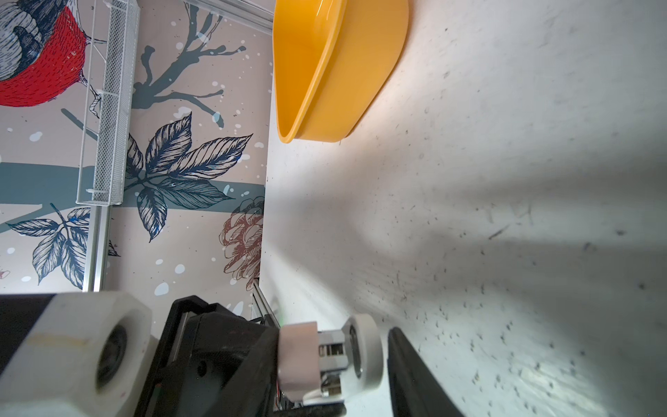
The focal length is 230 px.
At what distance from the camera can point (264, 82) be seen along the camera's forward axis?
72.3 cm

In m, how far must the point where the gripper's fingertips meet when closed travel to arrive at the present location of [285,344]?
0.02

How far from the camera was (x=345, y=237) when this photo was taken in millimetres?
245

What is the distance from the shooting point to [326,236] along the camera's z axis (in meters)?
0.29

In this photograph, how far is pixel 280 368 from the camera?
0.09m

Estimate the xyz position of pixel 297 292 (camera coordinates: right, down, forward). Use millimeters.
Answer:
(-56, 129, 370)

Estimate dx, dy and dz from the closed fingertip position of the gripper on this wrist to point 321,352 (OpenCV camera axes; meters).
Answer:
(-0.003, 0.003, -0.003)

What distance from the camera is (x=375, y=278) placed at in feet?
0.65

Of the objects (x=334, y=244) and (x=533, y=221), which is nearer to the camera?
(x=533, y=221)

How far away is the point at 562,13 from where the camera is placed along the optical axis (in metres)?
0.10

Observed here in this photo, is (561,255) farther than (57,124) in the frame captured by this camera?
No

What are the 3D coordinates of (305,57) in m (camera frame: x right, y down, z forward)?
(-0.037, -0.189, 0.322)

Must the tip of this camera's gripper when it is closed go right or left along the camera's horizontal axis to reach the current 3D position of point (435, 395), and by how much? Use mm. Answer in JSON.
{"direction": "right", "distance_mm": 28}

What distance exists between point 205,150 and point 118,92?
208mm

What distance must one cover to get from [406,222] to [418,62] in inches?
4.26

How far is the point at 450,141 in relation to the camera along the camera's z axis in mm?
142

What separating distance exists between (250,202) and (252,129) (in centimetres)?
20.7

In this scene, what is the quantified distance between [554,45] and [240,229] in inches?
28.35

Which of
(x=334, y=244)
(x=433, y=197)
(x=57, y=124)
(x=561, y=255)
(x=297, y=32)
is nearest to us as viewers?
(x=561, y=255)

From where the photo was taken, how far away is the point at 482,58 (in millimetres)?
127

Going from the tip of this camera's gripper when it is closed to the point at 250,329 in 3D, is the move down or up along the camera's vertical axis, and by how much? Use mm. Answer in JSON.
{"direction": "down", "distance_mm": 19}

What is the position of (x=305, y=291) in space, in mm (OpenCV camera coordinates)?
(-38, 116, 336)

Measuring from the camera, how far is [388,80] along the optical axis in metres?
0.20

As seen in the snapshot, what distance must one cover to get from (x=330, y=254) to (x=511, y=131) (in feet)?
0.67

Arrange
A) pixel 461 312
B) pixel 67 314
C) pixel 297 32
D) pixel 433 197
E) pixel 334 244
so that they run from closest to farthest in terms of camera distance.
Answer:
pixel 67 314 < pixel 461 312 < pixel 433 197 < pixel 334 244 < pixel 297 32

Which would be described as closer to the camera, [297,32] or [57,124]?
[297,32]

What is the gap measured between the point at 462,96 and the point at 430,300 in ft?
0.38
